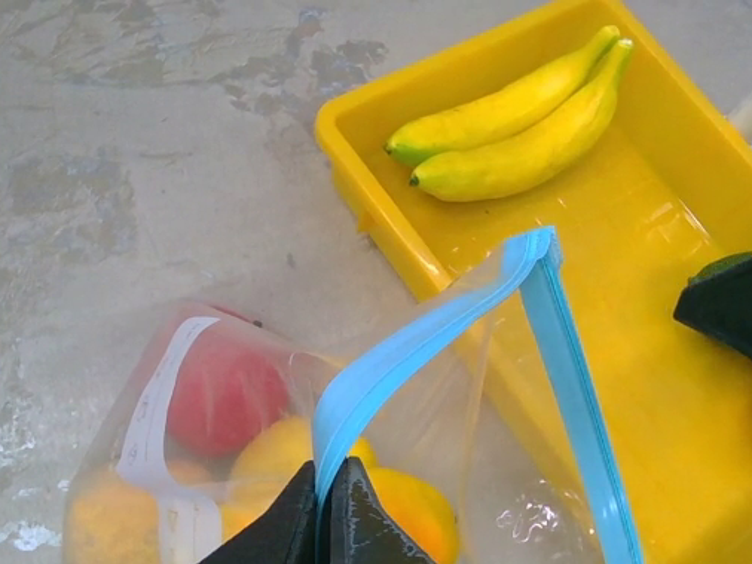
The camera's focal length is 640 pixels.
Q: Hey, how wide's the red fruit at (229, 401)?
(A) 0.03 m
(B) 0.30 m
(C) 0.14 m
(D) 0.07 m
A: D
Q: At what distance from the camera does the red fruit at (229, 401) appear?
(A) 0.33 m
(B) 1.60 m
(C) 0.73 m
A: A
